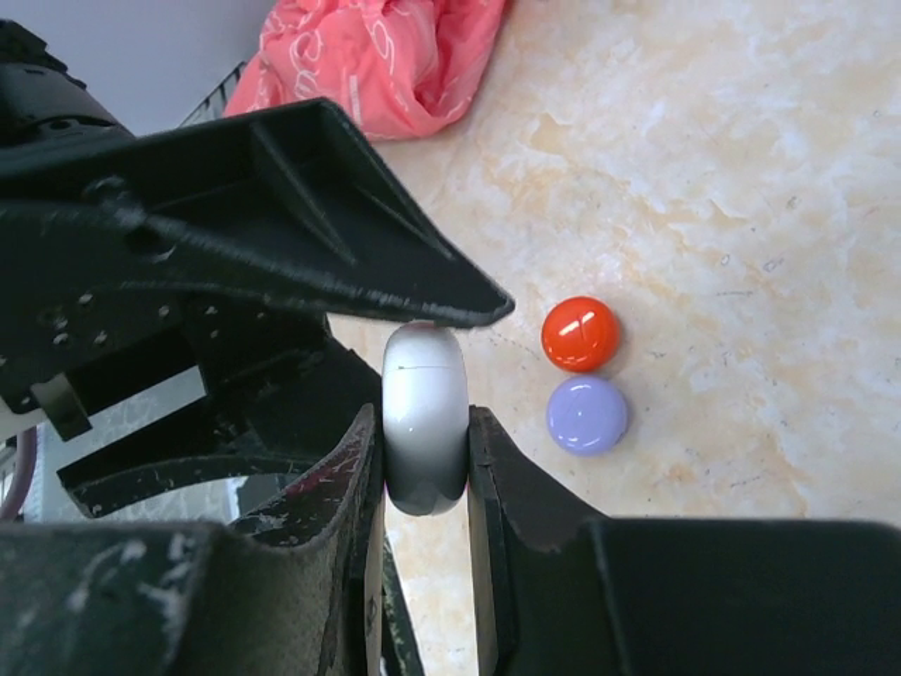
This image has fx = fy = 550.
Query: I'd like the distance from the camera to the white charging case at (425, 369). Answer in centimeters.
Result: Depth: 12 cm.
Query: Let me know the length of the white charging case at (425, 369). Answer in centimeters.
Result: I'd say 5 cm.
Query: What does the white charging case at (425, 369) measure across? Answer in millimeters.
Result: Looks like 19 mm.
